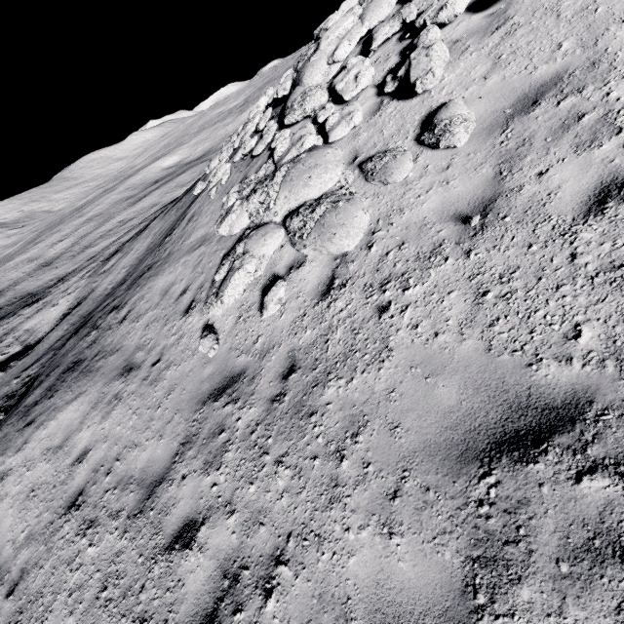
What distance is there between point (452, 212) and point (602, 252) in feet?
5.42

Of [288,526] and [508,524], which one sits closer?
[508,524]

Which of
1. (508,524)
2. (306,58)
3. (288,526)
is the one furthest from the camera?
(306,58)

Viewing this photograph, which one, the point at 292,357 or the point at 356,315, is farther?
the point at 292,357

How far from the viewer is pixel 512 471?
236cm

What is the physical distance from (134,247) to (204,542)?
67.0 ft

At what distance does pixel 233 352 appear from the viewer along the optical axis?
551 cm

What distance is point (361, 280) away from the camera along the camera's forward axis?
4.47 m

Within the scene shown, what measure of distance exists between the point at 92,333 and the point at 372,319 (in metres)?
11.5

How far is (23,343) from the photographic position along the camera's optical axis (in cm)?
2239

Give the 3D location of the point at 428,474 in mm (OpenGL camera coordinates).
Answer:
(999, -1391, -2674)

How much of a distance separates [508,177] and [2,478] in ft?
39.6

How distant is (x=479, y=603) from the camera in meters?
2.07

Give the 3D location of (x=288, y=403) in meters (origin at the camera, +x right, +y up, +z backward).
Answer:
(-0.31, -1.19, -4.08)

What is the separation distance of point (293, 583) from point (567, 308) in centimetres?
345

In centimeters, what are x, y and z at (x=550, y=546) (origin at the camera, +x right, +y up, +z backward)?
(155, -153, -203)

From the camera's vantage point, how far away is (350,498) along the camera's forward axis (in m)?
2.93

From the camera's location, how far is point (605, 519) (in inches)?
77.3

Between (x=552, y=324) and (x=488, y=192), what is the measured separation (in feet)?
6.30

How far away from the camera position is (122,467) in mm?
5363

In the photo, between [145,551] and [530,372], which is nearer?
[530,372]

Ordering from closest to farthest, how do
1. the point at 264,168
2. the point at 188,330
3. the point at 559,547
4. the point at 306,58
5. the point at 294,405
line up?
the point at 559,547 → the point at 294,405 → the point at 188,330 → the point at 264,168 → the point at 306,58

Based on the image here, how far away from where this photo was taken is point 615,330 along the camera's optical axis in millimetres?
2488
